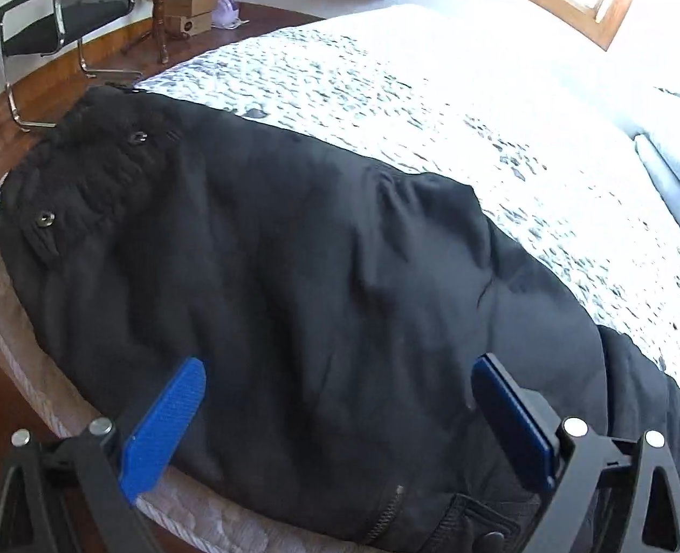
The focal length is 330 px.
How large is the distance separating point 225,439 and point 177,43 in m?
2.206

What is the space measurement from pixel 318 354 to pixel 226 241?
77mm

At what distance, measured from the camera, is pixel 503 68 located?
0.851 meters

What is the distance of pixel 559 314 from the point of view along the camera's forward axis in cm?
20.0

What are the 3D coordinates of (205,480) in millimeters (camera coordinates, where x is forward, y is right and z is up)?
(125, -63, -97)

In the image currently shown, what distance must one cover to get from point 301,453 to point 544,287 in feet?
0.632

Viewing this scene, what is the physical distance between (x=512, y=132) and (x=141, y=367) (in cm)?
63.9

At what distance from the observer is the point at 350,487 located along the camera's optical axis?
139mm

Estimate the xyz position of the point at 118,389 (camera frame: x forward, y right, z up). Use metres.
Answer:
(0.131, -0.110, -0.057)

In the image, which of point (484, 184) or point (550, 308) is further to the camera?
point (484, 184)

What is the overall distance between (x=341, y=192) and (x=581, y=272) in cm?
31.4

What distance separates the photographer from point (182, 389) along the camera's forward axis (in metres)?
0.091

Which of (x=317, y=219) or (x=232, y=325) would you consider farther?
(x=317, y=219)

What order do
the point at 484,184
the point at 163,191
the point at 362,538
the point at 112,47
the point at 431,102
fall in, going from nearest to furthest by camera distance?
the point at 362,538, the point at 163,191, the point at 484,184, the point at 431,102, the point at 112,47

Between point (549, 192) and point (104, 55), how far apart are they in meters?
2.245

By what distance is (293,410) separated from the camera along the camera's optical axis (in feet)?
0.496

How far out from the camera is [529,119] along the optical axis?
609mm

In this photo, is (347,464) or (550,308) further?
(550,308)

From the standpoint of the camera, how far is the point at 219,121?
0.205 m

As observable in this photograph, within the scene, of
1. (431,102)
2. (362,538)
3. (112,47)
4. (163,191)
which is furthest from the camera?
(112,47)

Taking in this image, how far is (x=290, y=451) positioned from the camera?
0.142 meters

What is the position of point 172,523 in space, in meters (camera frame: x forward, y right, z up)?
(0.120, -0.086, -0.130)

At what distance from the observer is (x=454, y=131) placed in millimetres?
417
